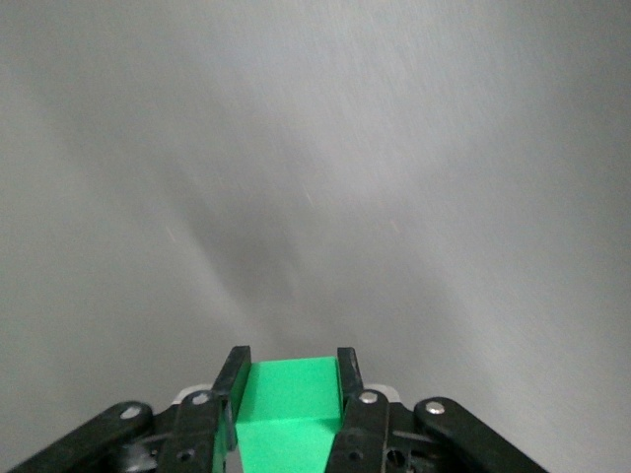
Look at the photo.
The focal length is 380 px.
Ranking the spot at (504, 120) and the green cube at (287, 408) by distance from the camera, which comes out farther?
spot at (504, 120)
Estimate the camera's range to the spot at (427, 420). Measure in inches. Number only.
4.1
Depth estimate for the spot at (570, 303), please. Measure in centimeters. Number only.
21.1
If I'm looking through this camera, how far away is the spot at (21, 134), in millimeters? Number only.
232
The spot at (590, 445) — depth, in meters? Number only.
0.227
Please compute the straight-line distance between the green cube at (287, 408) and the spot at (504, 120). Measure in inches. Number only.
6.9
